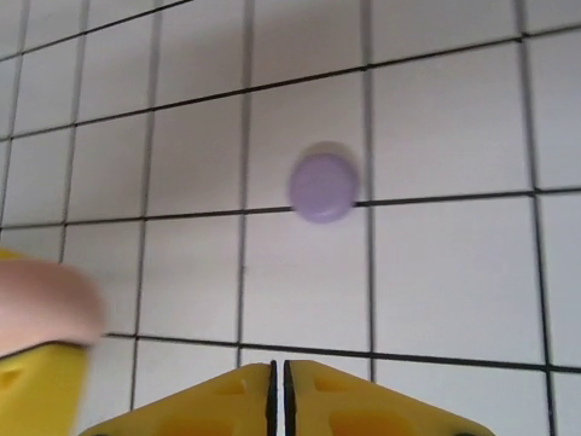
Question: Which is further off, the point at (x=109, y=35) or the table @ (x=452, y=279)?
Answer: The point at (x=109, y=35)

Question: What is the depth value of the point at (x=426, y=140)?
Answer: Approximately 31.9 centimetres

Question: Camera distance of the point at (x=19, y=117)?
Answer: Approximately 50.6 centimetres

Question: How far do you reckon the table @ (x=452, y=279) is from the point at (x=12, y=45)?
Answer: Approximately 53.9 centimetres

Question: how about the point at (x=530, y=76), is it farther than 70 centimetres from the camera
True or false?
Answer: False

Question: Please tell me the depth of the point at (x=291, y=331) as seen from the camera.
Answer: Approximately 33.8 centimetres

Question: How far is the point at (x=541, y=3) located from the point at (x=19, y=117)?
Answer: Approximately 49.9 centimetres

